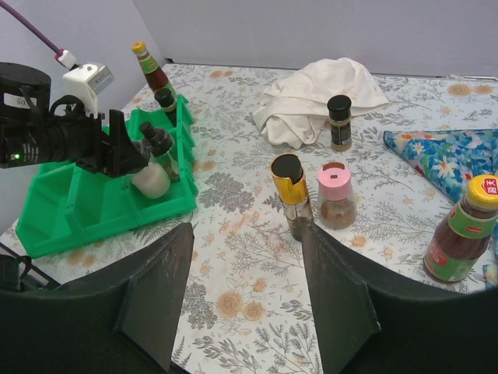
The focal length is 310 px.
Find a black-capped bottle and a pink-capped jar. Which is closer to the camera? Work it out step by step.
Black-capped bottle: at (339, 104), depth ≈ 52.4 cm
Pink-capped jar: at (336, 195), depth ≈ 43.9 cm
Compare the depths: 43.9 < 52.4
Closer to the camera: pink-capped jar
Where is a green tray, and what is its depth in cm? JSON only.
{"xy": [75, 208], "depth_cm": 58.8}
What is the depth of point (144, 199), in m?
0.614
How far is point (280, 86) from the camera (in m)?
0.675
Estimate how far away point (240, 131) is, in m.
0.712
